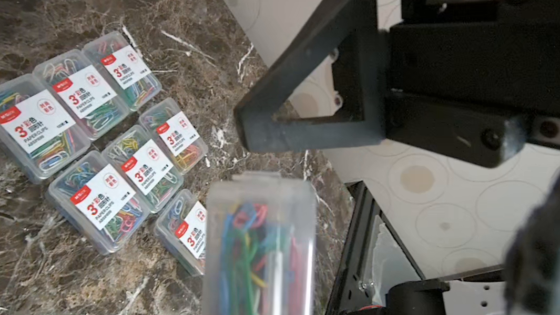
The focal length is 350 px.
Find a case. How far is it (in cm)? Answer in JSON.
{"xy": [26, 118], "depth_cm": 26.5}
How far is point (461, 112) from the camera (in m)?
0.134
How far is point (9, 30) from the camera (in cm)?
30.5
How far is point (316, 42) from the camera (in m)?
0.130
